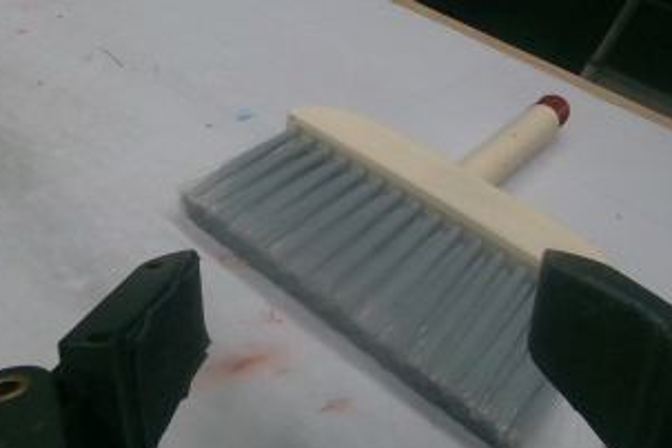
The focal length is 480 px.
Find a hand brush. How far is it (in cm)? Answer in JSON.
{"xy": [393, 240], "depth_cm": 18.5}
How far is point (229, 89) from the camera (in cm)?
27.1
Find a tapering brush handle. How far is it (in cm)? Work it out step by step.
Position in the image: (528, 134)
Edges: (507, 127), (531, 155)
Size in pixels = √((531 - 507)² + (155 - 127)²) = 37 px
Actual size ≈ 2.0 cm
Depth = focal length × actual size / size in pixels = 480 × 2.0 / 37 = 25.9 cm
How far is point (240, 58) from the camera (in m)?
0.302
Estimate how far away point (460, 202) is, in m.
0.195
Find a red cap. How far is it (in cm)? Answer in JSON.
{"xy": [551, 100], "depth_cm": 29.5}
